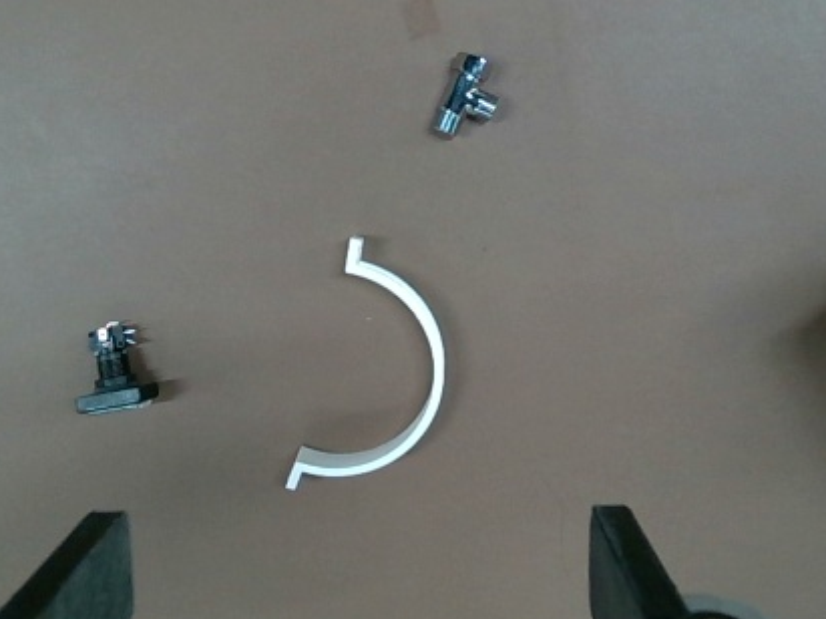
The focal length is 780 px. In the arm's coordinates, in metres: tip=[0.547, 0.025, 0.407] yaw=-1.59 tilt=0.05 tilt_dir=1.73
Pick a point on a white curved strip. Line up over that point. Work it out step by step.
White curved strip: at (316, 463)
Going straight down, the gripper lands at: (429, 262)
Error right in the picture ≈ -0.085 m
Error up in the picture ≈ -0.145 m
Picture right, in the arm's axes = (cos(yaw), sin(yaw)) = (cos(-1.59), sin(-1.59)) = (-0.019, -1.000)
Picture up, in the arm's axes = (-sin(yaw), cos(yaw)) = (1.000, -0.019)
Move = error right × picture right + error up × picture up = -0.085 × (-0.019, -1.000) + (-0.145) × (1.000, -0.019) = (-0.143, 0.088) m
Target = tip + move = (0.547, 0.025) + (-0.143, 0.088) = (0.404, 0.113) m
Distance to move = √((-0.143)² + 0.088²) = 0.168 m
Lined up before the move (within 0.02 m)? 0.168 ≥ 0.02, so no
